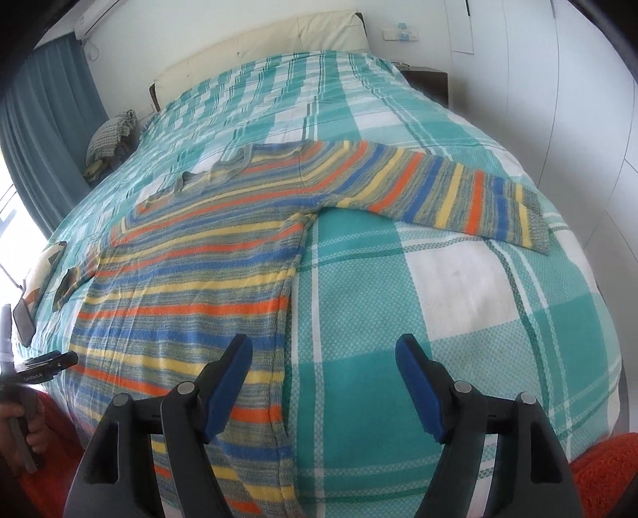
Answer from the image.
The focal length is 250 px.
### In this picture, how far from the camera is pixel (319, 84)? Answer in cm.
Approx. 85.0 centimetres.

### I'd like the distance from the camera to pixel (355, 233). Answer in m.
Approx. 0.217 metres.

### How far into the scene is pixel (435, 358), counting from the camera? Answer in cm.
Approx. 13.9 centimetres.

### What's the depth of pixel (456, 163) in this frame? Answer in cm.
Approx. 24.5 centimetres.

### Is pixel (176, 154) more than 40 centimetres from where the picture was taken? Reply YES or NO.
YES.

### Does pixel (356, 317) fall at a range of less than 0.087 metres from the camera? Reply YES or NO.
NO.

